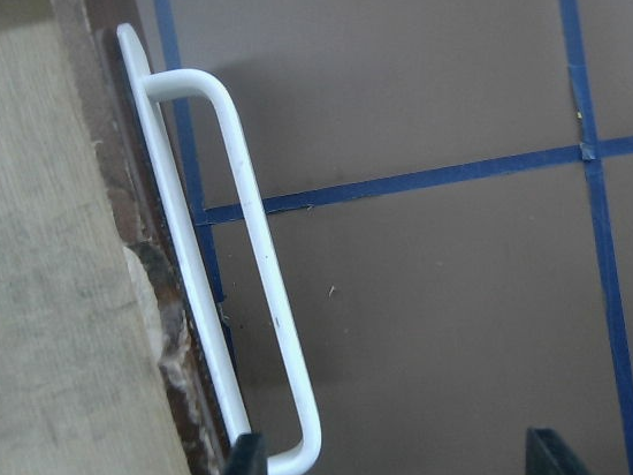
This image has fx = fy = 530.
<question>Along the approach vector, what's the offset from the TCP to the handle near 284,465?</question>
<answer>46 millimeters</answer>
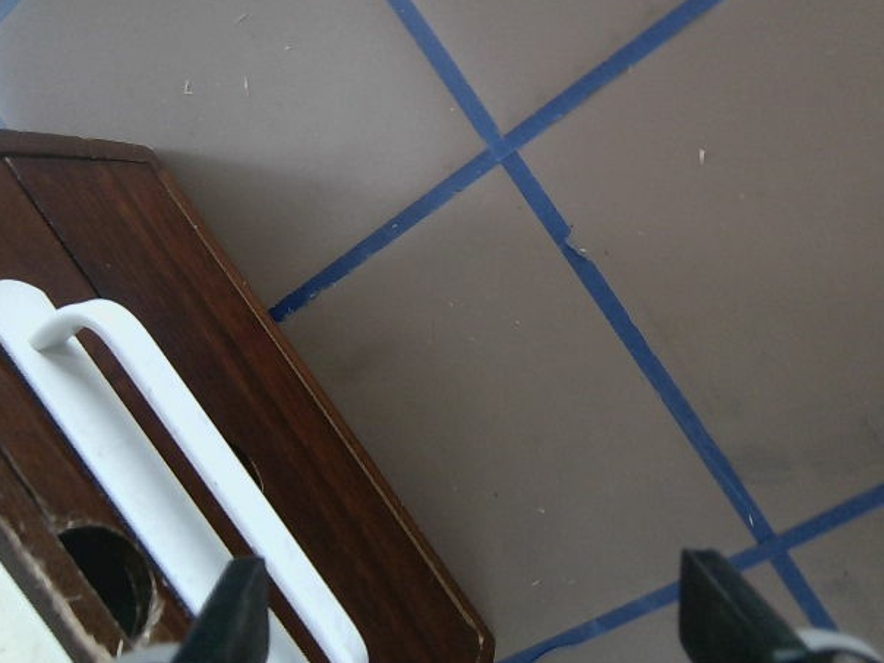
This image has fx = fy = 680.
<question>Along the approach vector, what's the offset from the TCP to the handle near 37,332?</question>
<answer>67 millimeters</answer>
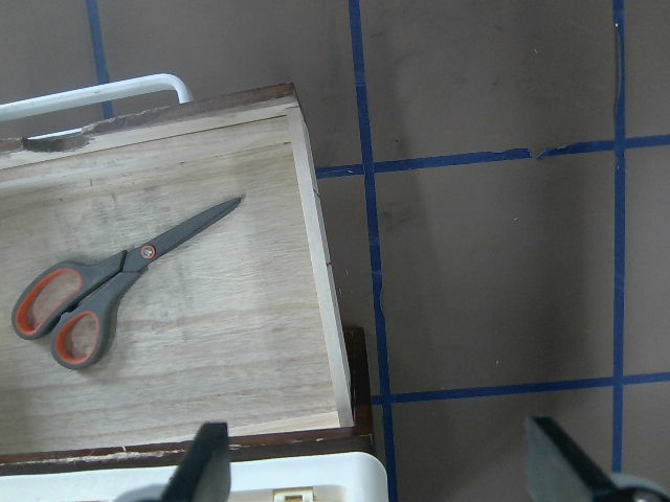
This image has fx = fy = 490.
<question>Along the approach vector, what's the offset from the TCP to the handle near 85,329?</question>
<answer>210 millimeters</answer>
